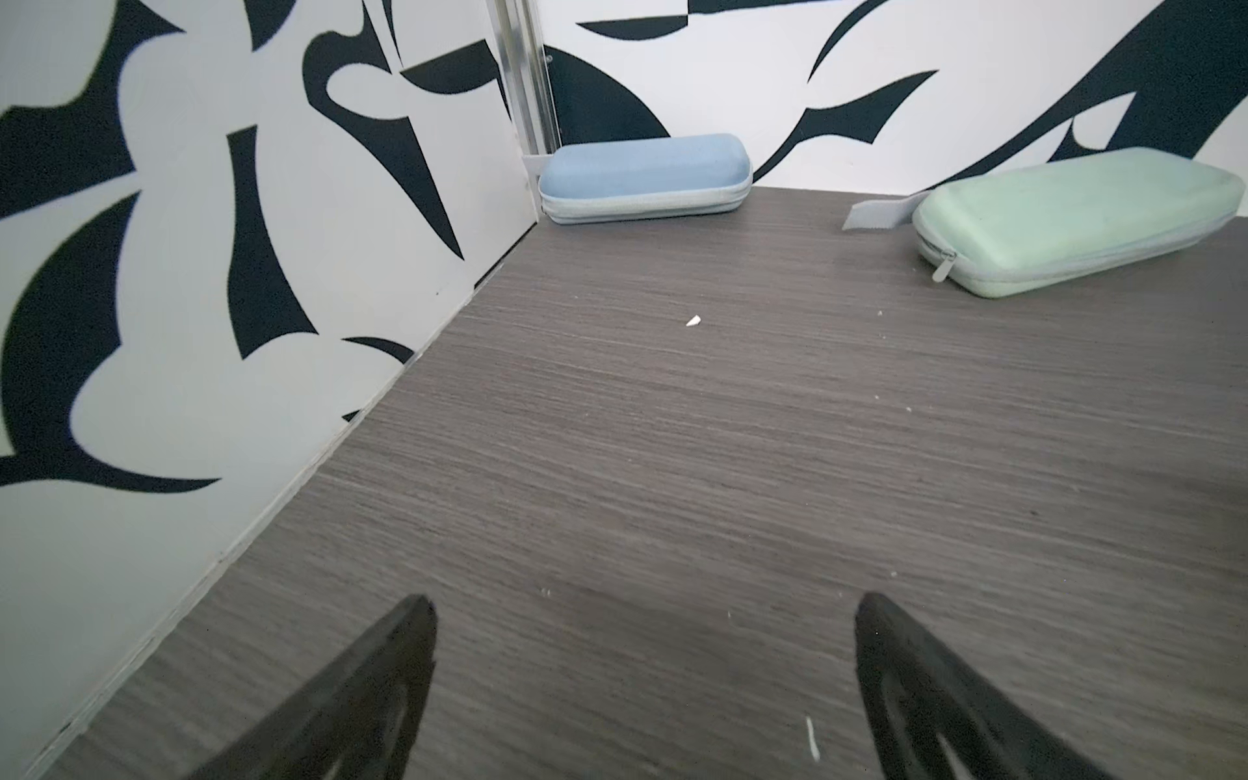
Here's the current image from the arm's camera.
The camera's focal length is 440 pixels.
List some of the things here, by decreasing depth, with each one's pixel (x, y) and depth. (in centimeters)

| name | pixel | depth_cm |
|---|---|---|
| light blue zipper case | [645, 179] | 37.5 |
| light green zipper case | [1009, 233] | 26.4 |

